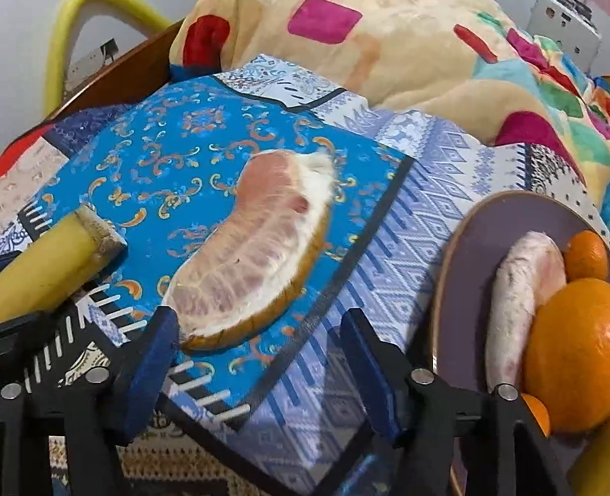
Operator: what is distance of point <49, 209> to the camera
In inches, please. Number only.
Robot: 5.9
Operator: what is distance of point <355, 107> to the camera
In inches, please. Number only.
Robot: 12.0
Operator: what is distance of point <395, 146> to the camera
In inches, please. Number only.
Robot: 11.0
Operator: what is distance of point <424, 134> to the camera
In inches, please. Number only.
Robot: 10.9
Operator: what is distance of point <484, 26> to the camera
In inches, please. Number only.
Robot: 16.4
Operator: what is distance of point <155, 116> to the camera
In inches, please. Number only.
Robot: 7.7
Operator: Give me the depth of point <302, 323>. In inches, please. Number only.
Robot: 5.2
